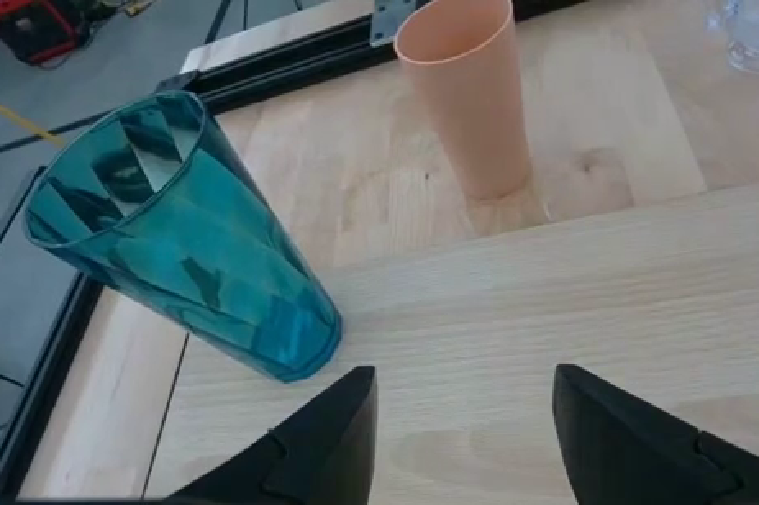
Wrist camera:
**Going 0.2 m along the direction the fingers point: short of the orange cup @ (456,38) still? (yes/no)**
Yes

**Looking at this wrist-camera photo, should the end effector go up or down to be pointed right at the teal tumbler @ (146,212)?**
up

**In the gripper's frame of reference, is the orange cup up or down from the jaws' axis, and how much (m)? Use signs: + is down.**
-0.102

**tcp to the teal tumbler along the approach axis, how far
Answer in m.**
0.100

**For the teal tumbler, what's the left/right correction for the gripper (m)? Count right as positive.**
-0.112

